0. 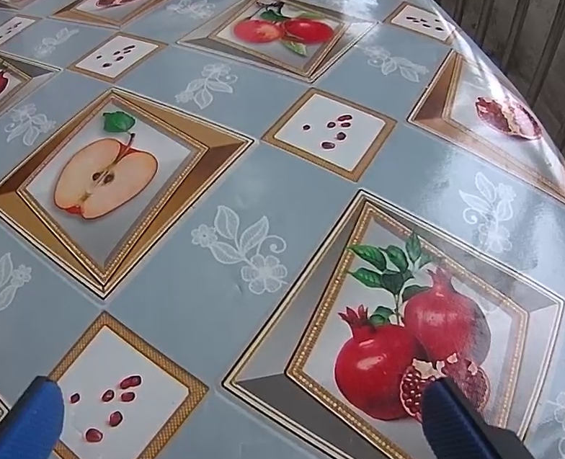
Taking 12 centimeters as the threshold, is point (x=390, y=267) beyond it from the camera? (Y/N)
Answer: Y
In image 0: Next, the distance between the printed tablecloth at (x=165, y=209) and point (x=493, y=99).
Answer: About 26.2 centimeters.
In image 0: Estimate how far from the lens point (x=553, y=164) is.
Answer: Depth: 27.7 centimeters.
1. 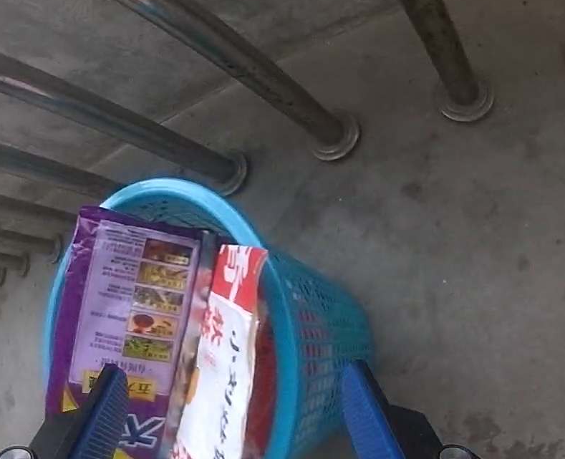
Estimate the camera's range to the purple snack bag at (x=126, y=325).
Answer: Around 28.8 centimeters.
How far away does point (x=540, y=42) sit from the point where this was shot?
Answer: The camera is 40.4 centimeters from point (x=540, y=42).
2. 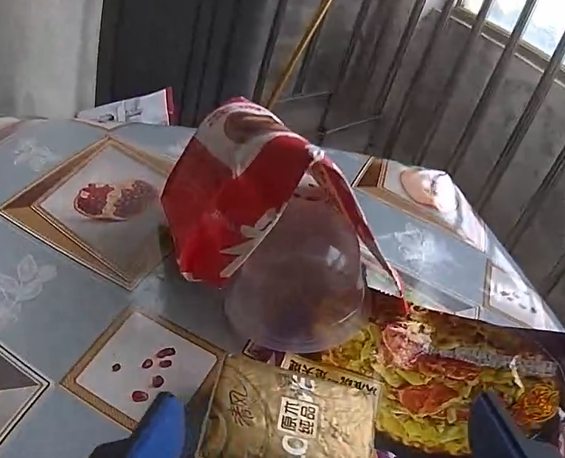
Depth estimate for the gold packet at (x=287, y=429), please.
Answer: It's about 17.6 centimeters away.
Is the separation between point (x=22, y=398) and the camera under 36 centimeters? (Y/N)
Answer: Y
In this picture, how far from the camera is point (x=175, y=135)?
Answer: 41.3 centimeters or so.
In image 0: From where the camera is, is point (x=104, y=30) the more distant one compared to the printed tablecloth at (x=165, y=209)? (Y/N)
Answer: Y
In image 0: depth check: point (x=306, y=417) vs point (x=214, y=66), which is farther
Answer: My answer is point (x=214, y=66).
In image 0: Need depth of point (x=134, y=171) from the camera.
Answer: It's roughly 26.4 centimeters from the lens.
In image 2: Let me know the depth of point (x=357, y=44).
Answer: 162.1 centimeters from the camera.
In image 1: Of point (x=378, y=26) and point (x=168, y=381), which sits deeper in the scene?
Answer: Point (x=378, y=26) is more distant.
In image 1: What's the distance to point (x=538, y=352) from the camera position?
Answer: 35.5 centimeters from the camera.
